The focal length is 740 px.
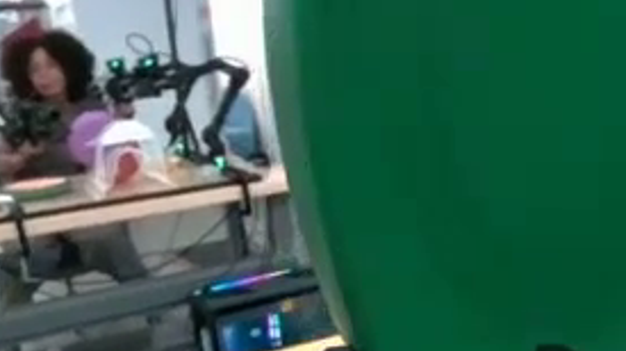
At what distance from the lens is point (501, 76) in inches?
5.49

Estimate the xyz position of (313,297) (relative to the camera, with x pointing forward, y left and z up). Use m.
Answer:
(2.331, -0.004, -0.389)

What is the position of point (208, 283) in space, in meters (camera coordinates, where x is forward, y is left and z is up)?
(2.410, 0.332, -0.354)

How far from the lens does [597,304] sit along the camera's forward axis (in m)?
0.16

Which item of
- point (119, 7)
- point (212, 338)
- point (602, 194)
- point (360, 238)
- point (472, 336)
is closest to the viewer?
point (360, 238)

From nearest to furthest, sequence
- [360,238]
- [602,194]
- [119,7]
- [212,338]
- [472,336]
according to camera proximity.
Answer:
[360,238]
[472,336]
[602,194]
[212,338]
[119,7]

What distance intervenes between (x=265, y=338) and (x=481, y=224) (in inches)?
87.00

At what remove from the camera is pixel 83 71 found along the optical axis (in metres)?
2.74

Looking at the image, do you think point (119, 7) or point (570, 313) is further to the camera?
point (119, 7)

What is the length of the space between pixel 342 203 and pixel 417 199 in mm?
27

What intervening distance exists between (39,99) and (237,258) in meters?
0.88

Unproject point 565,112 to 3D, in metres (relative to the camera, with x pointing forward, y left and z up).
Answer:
(0.151, -0.053, 0.013)

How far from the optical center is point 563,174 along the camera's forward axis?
0.501 feet

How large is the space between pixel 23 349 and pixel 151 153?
765 mm

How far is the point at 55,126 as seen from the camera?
8.592 ft

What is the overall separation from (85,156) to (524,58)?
2.55 meters

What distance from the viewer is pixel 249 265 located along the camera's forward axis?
8.447 feet

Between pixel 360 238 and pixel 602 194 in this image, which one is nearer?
pixel 360 238

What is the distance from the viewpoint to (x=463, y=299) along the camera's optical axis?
13.2cm

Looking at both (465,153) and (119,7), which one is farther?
(119,7)

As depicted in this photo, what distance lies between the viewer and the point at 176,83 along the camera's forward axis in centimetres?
262.4

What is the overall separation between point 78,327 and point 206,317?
0.42 m

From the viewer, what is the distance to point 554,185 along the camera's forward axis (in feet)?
0.50
